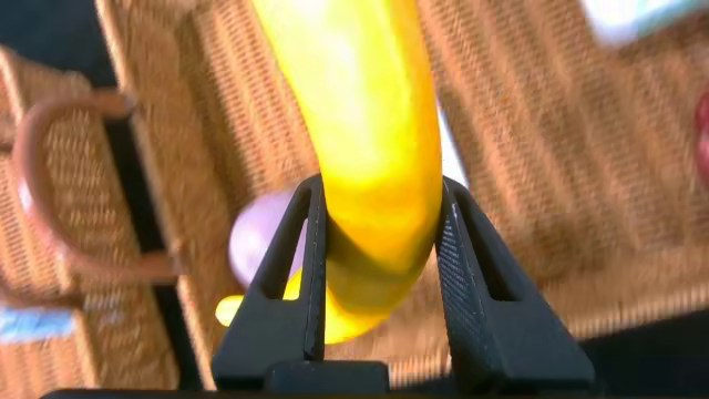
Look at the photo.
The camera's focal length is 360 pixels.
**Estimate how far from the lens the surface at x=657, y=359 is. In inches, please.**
8.1 in

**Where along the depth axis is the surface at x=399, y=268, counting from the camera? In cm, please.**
11.6 cm

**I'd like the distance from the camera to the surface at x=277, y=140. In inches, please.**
10.7 in

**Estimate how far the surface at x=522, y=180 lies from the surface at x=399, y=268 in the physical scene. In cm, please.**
14.9 cm

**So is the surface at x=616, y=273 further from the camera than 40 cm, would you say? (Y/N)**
N

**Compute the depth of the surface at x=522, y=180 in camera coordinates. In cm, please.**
22.7 cm

